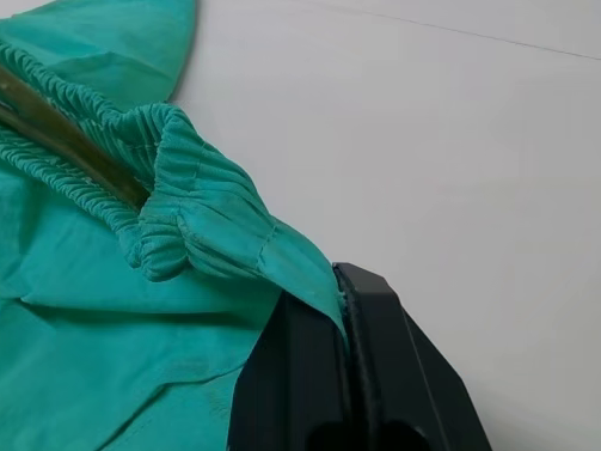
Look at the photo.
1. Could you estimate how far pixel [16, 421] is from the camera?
About 0.134 m.
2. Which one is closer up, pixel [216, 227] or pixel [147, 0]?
Pixel [216, 227].
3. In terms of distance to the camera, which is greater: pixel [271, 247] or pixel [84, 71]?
Pixel [84, 71].
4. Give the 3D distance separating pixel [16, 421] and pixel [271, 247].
About 0.109 m.
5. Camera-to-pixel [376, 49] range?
About 0.300 m.
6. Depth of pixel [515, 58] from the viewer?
About 0.289 m.
